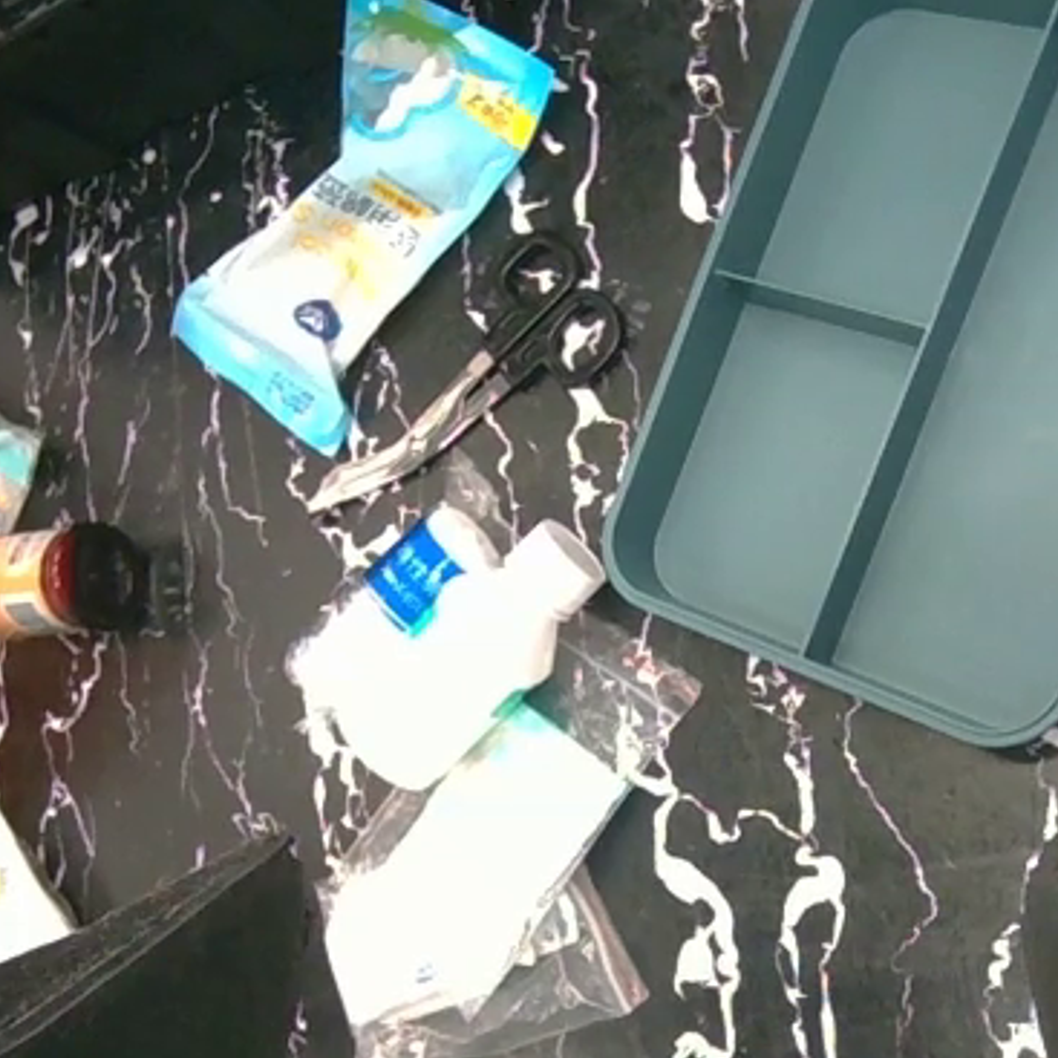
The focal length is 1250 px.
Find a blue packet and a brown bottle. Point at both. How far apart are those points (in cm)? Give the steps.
Blue packet: at (281, 312), depth ≈ 47.1 cm
Brown bottle: at (41, 580), depth ≈ 49.4 cm
Gap in the image plane ≈ 14.3 cm
Depth gap = 49.4 - 47.1 = 2.3 cm
Total distance = √(gap in the image plane² + depth gap²) = √(14.3² + 2.3²) = 14.5 cm
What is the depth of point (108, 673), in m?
0.537
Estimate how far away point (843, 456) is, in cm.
39.8
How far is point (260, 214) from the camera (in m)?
0.516
